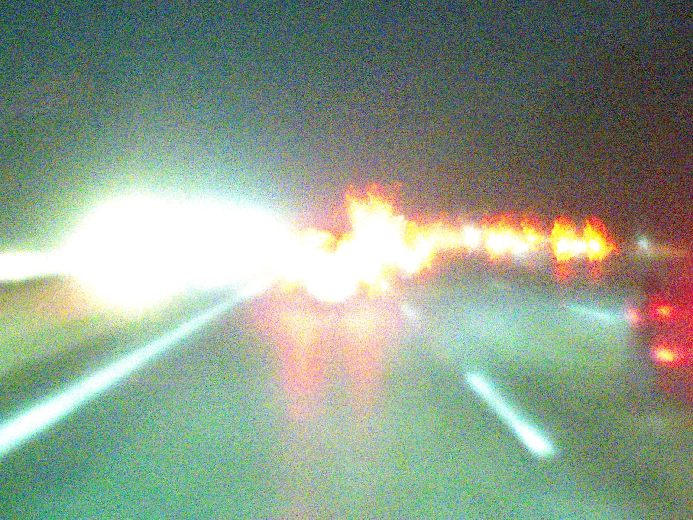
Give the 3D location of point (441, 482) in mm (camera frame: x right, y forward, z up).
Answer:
(598, 9407, -1402)

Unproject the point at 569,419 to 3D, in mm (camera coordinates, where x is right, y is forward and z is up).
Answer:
(1906, 12667, -1350)

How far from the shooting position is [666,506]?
8.82 meters

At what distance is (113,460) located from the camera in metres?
10.2

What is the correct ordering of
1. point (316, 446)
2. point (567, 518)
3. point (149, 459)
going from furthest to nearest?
1. point (316, 446)
2. point (149, 459)
3. point (567, 518)

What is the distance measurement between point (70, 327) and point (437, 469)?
11370 millimetres

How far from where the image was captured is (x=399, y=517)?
8274 mm

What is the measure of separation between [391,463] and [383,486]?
0.92 metres

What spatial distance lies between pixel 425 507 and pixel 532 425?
3.66m

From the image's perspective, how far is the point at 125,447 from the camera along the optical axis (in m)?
10.8

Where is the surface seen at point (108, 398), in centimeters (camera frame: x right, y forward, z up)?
(-233, 1449, -134)

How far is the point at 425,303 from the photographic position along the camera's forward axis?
28.8 m

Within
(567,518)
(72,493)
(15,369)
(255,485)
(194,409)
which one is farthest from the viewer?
(15,369)

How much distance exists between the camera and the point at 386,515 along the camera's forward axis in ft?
27.1

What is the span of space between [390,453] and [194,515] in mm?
2709

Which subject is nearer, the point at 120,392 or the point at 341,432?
the point at 341,432

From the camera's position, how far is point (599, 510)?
28.1 ft

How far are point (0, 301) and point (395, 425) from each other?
6083mm

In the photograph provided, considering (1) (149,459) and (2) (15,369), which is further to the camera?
(2) (15,369)

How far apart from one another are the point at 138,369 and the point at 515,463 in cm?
787

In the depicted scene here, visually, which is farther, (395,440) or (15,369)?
(15,369)

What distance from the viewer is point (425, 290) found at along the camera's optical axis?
2886 cm

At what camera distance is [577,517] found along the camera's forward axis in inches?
332
